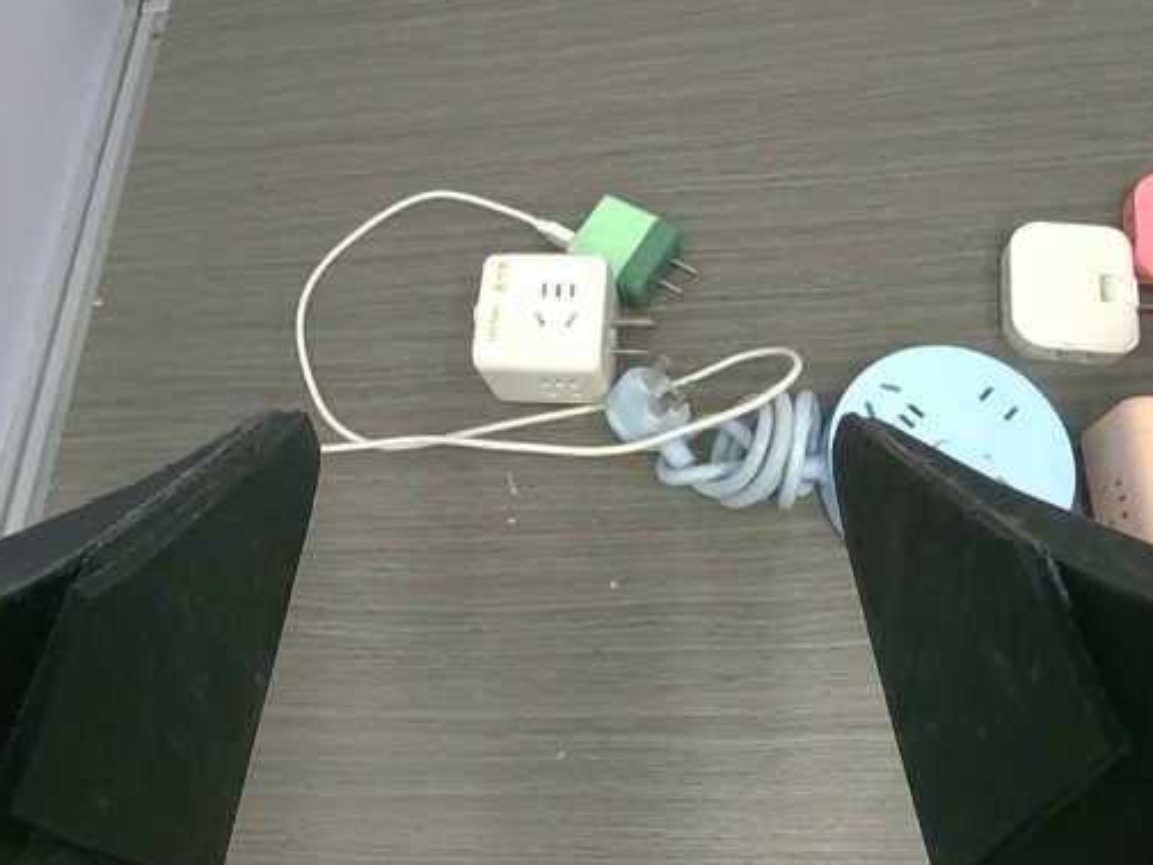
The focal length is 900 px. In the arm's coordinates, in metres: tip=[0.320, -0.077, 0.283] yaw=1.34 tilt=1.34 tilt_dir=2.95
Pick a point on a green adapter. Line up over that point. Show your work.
Green adapter: at (623, 248)
Spot straight below the gripper: (664, 637)
Gap right in the picture ≈ -0.011 m
Gap up in the picture ≈ 0.174 m
Picture right, in the arm's axes = (cos(yaw), sin(yaw)) = (cos(1.34), sin(1.34)) = (0.229, 0.973)
Picture up, in the arm's axes = (-sin(yaw), cos(yaw)) = (-0.973, 0.229)
Move = gap right × picture right + gap up × picture up = -0.011 × (0.229, 0.973) + 0.174 × (-0.973, 0.229) = (-0.172, 0.029) m
Goal = tip + move = (0.320, -0.077) + (-0.172, 0.029) = (0.148, -0.048) m
Length of the move = √((-0.172)² + 0.029²) = 0.174 m
Lined up before the move (within 0.02 m)? 0.174 ≥ 0.02, so no
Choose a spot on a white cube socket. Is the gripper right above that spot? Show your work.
White cube socket: at (543, 328)
Spot straight below the gripper: (664, 637)
Gap right in the picture ≈ -0.044 m
Gap up in the picture ≈ 0.121 m
Picture right, in the arm's axes = (cos(yaw), sin(yaw)) = (cos(1.34), sin(1.34)) = (0.229, 0.973)
Picture up, in the arm's axes = (-sin(yaw), cos(yaw)) = (-0.973, 0.229)
Move = gap right × picture right + gap up × picture up = -0.044 × (0.229, 0.973) + 0.121 × (-0.973, 0.229) = (-0.128, -0.015) m
Goal = tip + move = (0.320, -0.077) + (-0.128, -0.015) = (0.192, -0.092) m
Length of the move = √((-0.128)² + (-0.015)²) = 0.129 m
Lined up (within 0.02 m)? 0.129 ≥ 0.02, so no
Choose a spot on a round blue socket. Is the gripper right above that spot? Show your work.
Round blue socket: at (959, 424)
Spot straight below the gripper: (664, 637)
Gap right in the picture ≈ 0.129 m
Gap up in the picture ≈ 0.077 m
Picture right, in the arm's axes = (cos(yaw), sin(yaw)) = (cos(1.34), sin(1.34)) = (0.229, 0.973)
Picture up, in the arm's axes = (-sin(yaw), cos(yaw)) = (-0.973, 0.229)
Move = gap right × picture right + gap up × picture up = 0.129 × (0.229, 0.973) + 0.077 × (-0.973, 0.229) = (-0.045, 0.143) m
Goal = tip + move = (0.320, -0.077) + (-0.045, 0.143) = (0.275, 0.066) m
Length of the move = √((-0.045)² + 0.143²) = 0.150 m
Lined up (within 0.02 m)? 0.150 ≥ 0.02, so no
